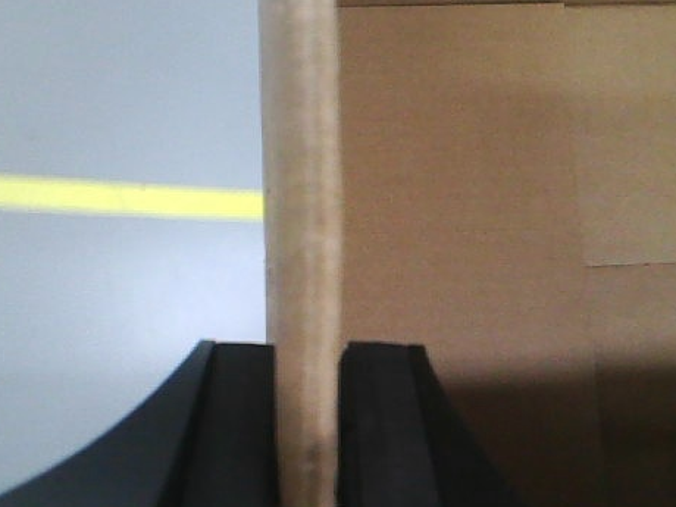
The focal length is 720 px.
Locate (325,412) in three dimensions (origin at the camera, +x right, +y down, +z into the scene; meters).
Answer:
(-0.002, 0.019, 0.089)

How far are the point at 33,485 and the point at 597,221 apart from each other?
31.1cm

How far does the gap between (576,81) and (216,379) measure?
29.3 cm

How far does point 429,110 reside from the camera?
1.069 feet

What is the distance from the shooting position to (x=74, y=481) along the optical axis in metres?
0.071

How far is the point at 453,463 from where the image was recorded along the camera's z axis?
85 millimetres

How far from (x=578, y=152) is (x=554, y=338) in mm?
87

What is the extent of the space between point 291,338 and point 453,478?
0.024 m

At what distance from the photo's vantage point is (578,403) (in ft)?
1.077

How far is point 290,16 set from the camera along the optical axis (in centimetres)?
8.6

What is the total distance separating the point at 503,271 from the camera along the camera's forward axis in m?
0.324

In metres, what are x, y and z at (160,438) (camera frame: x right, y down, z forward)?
(-0.020, 0.021, 0.081)

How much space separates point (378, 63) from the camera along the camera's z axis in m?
0.326

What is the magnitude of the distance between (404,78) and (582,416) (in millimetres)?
168

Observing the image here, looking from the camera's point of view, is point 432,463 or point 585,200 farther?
point 585,200

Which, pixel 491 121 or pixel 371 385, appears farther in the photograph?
pixel 491 121

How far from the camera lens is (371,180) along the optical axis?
1.047 ft

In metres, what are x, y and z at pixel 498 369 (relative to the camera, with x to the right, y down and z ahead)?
(0.069, 0.050, 0.320)

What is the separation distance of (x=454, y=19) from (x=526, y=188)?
8.3 centimetres

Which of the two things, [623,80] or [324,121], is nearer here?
[324,121]

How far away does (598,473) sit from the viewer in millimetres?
329
